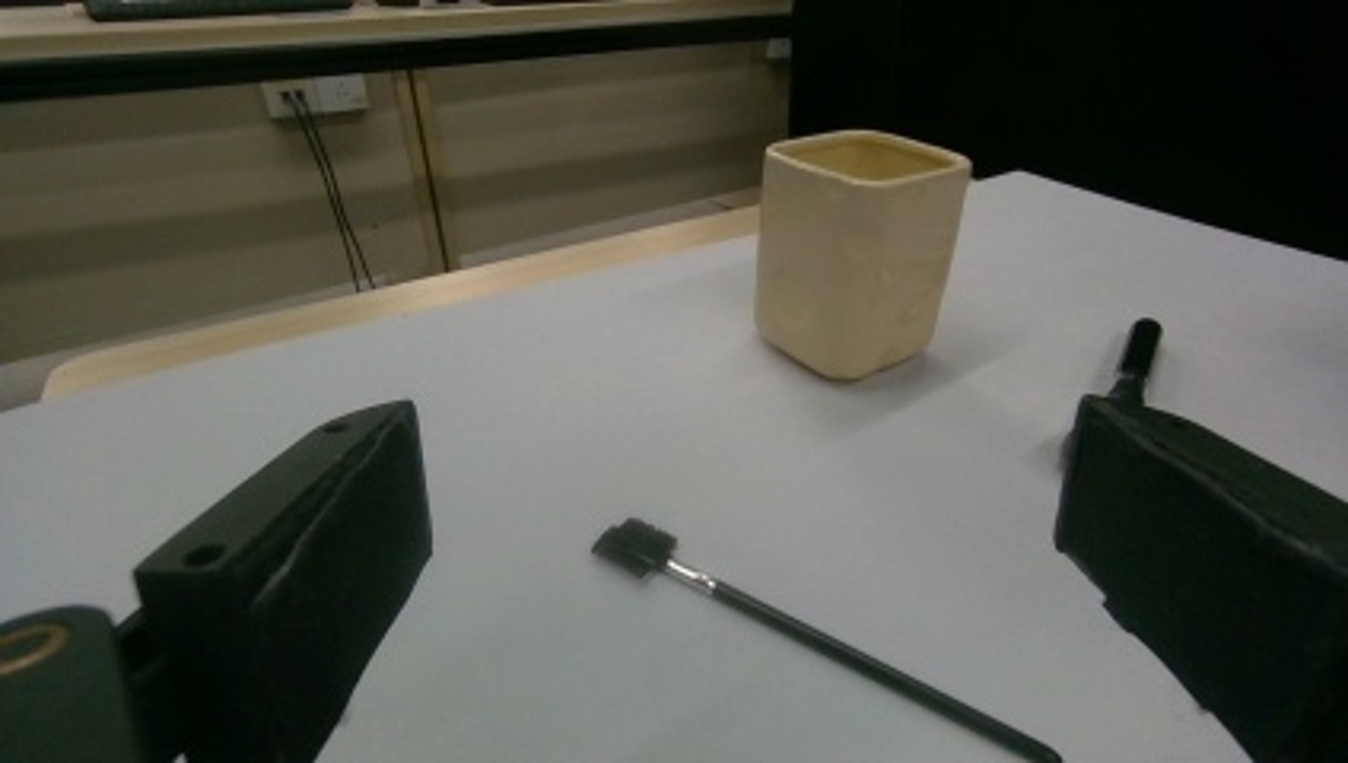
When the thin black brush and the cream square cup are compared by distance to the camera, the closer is the thin black brush.
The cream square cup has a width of 10cm.
